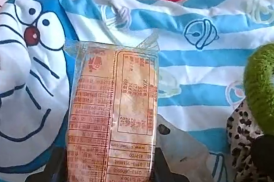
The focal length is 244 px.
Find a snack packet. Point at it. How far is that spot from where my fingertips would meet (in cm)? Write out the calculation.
Where the fingertips would meet: at (109, 154), depth ≈ 13.1 cm
Snack packet: at (113, 120), depth ≈ 10.2 cm
Forward = object depth - fingertip depth = 10.2 - 13.1 = -2.9 cm
Right of the fingertips ≈ 0.2 cm
Down from the fingertips ≈ -2.2 cm
Straight-line distance = √(forward² + right² + down²) = √((-2.9)² + 0.2² + (-2.2)²) = 3.6 cm
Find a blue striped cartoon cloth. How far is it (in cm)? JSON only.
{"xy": [192, 66], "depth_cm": 21.9}
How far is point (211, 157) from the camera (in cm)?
15.8
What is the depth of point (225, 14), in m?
0.212
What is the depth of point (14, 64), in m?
0.154
